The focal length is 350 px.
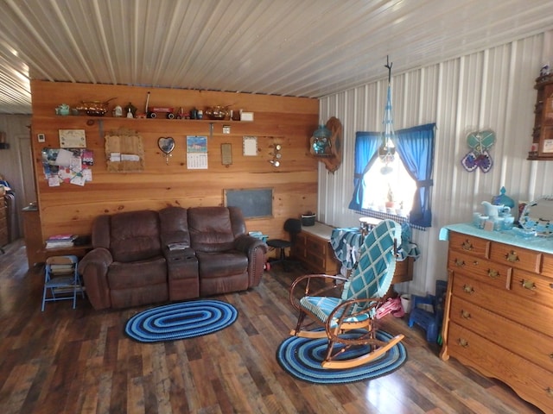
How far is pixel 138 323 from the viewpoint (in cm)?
337

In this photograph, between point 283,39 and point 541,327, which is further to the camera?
point 283,39

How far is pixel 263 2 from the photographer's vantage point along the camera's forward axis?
6.82ft

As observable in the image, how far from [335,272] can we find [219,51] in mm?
2855

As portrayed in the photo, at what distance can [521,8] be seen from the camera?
2.12m

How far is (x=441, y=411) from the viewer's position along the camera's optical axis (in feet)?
7.24

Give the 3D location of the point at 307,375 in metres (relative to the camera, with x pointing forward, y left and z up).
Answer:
(2.56, -0.22, -1.23)

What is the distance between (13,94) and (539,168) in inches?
246

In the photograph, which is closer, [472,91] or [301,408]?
[301,408]

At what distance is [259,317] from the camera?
3496 millimetres

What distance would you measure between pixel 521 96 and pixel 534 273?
135cm

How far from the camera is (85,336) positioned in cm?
312

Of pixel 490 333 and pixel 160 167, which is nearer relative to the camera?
pixel 490 333

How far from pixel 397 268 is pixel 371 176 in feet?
4.10

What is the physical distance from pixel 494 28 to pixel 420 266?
219 cm

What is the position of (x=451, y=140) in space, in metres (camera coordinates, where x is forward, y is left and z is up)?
(3.17, -1.58, 0.60)

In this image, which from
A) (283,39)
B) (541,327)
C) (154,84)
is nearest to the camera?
(541,327)

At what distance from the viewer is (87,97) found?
419 centimetres

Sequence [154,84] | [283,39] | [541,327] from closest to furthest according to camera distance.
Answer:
[541,327] < [283,39] < [154,84]

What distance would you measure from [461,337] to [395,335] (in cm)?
64

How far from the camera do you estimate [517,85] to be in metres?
2.64

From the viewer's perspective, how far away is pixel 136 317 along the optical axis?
348 centimetres

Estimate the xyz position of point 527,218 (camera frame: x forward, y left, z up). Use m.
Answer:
(2.40, -1.71, -0.08)
